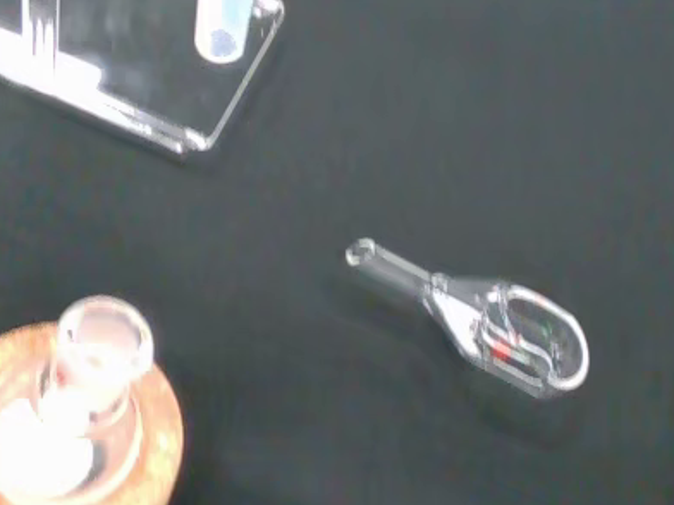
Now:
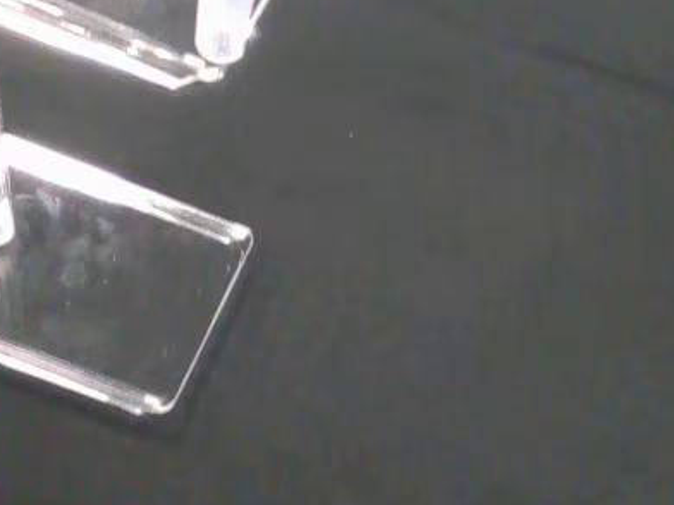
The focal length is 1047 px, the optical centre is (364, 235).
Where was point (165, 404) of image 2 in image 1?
[204, 142]
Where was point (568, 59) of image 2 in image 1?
out of view
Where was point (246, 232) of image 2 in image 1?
[278, 5]
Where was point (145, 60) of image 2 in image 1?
out of view
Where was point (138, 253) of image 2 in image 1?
[177, 12]
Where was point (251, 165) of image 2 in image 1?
out of view
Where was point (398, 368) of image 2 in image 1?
[417, 133]
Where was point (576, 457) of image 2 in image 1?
[577, 221]
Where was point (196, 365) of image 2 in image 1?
[232, 111]
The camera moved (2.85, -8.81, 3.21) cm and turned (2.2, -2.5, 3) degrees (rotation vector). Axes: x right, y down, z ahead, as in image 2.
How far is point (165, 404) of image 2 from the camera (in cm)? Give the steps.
In image 1: (204, 142)
Lens distortion: small
With the camera's turn undone = (204, 142) rotated by (-2.2, 2.5, -3) degrees = (247, 190)
Shift in y = 190 - 404 = -214 px
Pixels from centre = 190 - 235 = -45 px
Depth = (focal length * move down - pixels from centre * move ahead) / shift = (1047 * (-8.81) - (-45) * 3.21) / (-214) = (-9224.07 - (-144.45)) / (-214) = -9079.62 / (-214) = 42.4 cm
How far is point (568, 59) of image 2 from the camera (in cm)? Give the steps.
In image 1: out of view, so can't triangulate
Depth ~ 58.9 cm
